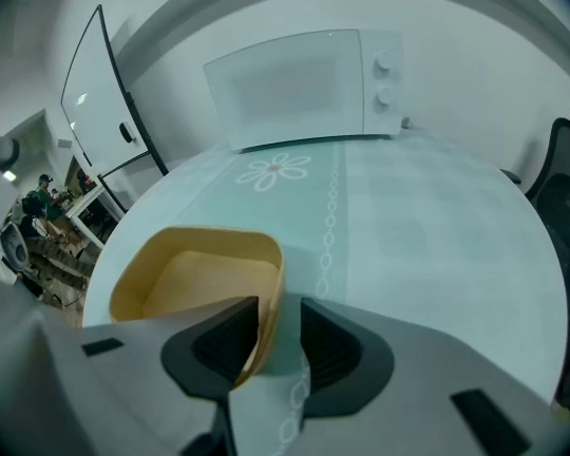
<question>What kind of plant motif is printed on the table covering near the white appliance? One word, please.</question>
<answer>Flower</answer>
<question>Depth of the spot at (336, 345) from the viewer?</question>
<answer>About 7.2 centimetres.</answer>
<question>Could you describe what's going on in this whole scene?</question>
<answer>A dark-tipped gripper reaches over a table with a pale green covering, where a yellow open container sits near a white appliance with two knobs that looks like a microwave or toaster oven. A whiteboard on a dark frame stands to the left, and part of a black chair shows at the right. Farther back on the left, there is a cluttered work area with what looks like a person in it.</answer>
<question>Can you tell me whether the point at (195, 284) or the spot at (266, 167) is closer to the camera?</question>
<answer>The point at (195, 284).</answer>
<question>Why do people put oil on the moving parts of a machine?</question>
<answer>Oil reduces friction between the parts, so they move smoothly and wear out more slowly.</answer>
